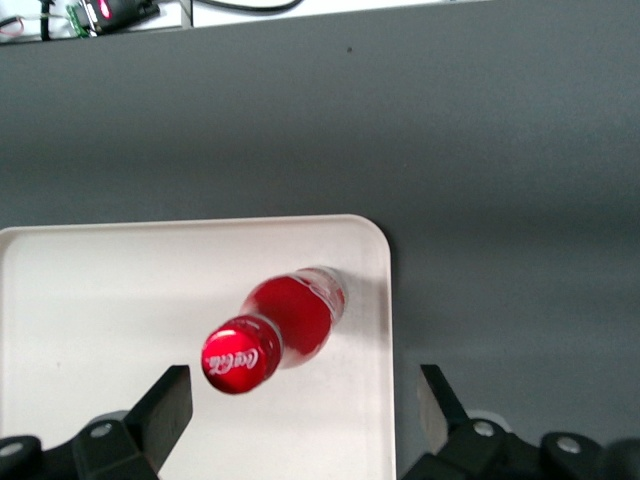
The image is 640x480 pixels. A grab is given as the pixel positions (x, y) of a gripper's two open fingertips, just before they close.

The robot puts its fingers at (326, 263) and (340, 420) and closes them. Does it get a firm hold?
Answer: No

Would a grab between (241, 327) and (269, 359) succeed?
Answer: No

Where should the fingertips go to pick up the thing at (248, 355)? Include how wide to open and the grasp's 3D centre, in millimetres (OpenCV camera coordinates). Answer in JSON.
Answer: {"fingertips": [[222, 300], [289, 386]], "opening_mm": 53, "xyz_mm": [-33, 49, 186]}

